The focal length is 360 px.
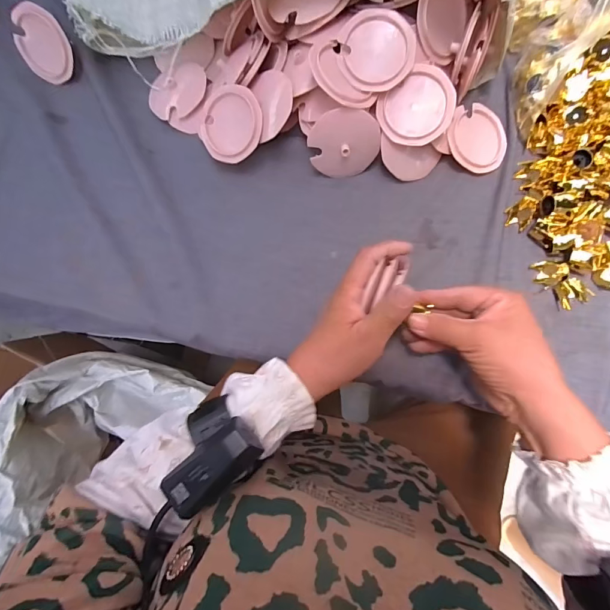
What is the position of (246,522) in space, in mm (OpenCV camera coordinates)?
(-37, 138, 231)

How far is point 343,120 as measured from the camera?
0.355 meters

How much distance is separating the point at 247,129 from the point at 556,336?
1.265 feet

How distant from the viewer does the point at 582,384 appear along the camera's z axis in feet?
1.139

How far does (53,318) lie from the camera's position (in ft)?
1.534

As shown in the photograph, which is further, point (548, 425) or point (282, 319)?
point (282, 319)

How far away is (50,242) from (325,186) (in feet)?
1.078

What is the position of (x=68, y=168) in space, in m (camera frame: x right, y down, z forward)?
(-0.275, -0.159, 0.427)

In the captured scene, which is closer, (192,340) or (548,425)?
(548,425)

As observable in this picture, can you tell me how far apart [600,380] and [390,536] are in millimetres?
267

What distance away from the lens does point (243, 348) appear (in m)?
0.375

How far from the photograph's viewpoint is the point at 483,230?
15.03 inches

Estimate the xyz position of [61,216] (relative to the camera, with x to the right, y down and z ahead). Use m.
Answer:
(-0.280, -0.102, 0.424)

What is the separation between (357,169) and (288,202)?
8.4 cm

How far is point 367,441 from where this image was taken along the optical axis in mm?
468

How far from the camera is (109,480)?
10.77 inches

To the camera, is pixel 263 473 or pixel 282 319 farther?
pixel 282 319

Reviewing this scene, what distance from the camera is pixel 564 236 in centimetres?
36.3

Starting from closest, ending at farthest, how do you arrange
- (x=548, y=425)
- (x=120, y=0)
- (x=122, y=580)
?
(x=122, y=580) < (x=548, y=425) < (x=120, y=0)

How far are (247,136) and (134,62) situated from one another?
18.7 cm

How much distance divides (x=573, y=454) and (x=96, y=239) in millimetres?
487

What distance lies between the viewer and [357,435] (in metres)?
0.478

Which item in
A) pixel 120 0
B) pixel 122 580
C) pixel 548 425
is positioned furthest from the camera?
pixel 120 0
